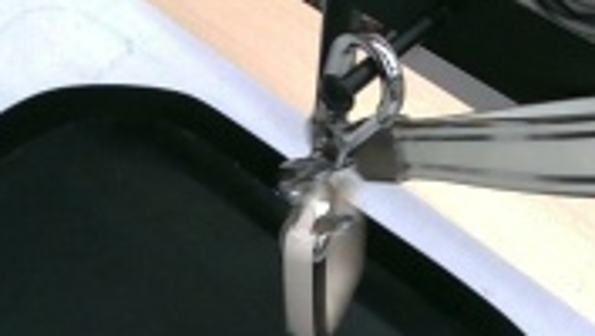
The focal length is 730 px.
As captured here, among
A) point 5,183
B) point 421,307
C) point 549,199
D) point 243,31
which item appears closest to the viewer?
point 421,307

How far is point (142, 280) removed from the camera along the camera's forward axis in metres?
0.33

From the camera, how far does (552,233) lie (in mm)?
379

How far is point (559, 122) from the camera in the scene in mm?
156

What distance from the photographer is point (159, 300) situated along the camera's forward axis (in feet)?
1.05

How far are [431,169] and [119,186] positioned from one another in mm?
213

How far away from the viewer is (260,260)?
1.104ft

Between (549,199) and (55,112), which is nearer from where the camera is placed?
(55,112)

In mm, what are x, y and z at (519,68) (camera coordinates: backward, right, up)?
(-173, 50, 23)

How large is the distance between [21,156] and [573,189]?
28.2 cm

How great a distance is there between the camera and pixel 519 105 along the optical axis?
0.549 ft

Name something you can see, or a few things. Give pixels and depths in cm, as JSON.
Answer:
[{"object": "black rack", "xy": [445, 5], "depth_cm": 17.6}]

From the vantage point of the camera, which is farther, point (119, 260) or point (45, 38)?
point (45, 38)

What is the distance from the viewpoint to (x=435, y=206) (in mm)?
382

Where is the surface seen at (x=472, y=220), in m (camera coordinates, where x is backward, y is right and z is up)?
(-0.380, 0.086, -0.025)

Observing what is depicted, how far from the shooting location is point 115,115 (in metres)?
0.37

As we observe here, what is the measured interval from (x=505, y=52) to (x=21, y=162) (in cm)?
26.2

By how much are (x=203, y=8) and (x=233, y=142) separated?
143 millimetres
